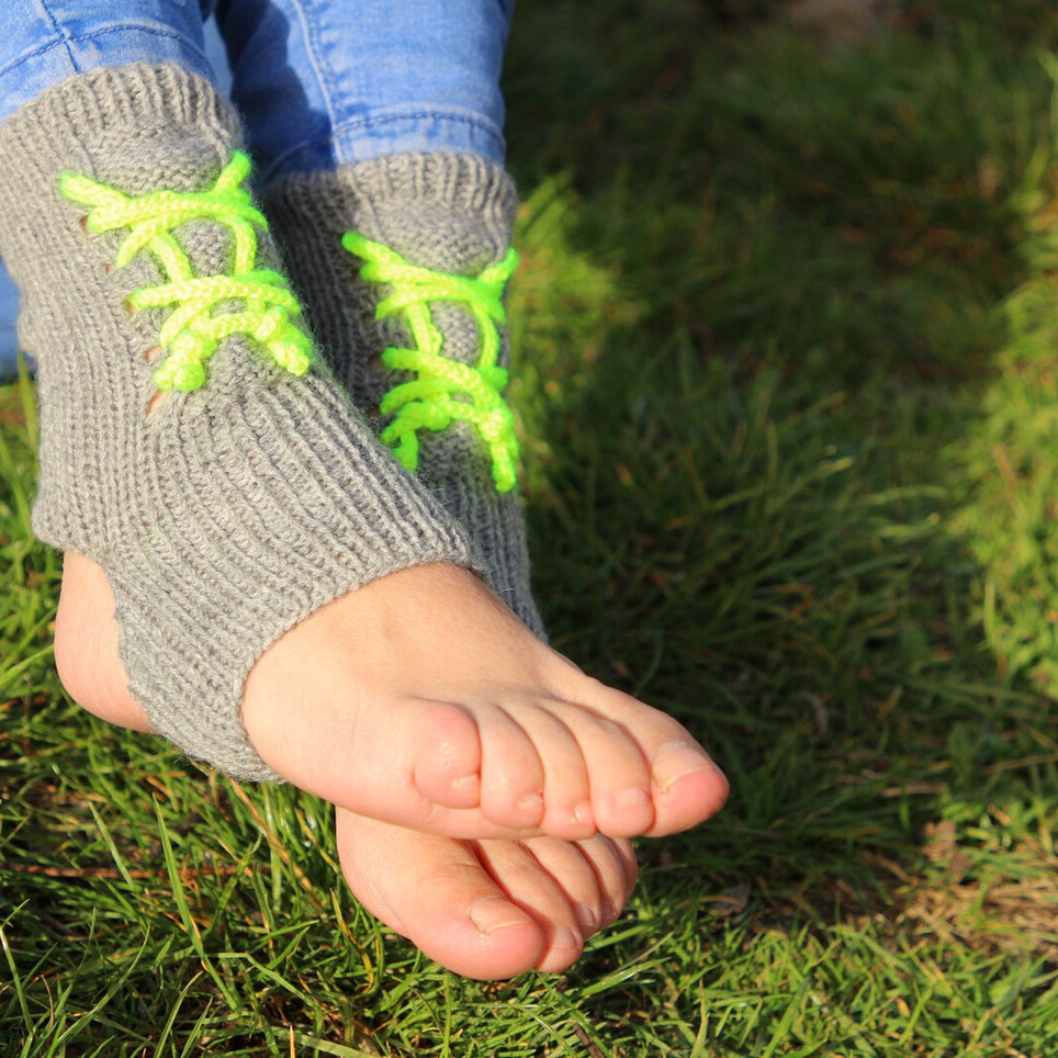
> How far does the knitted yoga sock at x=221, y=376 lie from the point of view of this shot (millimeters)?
502 millimetres
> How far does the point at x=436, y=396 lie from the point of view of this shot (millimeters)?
551 millimetres
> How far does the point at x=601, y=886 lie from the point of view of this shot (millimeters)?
496 millimetres
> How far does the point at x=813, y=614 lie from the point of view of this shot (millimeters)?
693 millimetres
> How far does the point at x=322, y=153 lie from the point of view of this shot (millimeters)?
585 millimetres
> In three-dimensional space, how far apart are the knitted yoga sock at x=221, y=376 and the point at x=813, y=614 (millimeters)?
298 millimetres
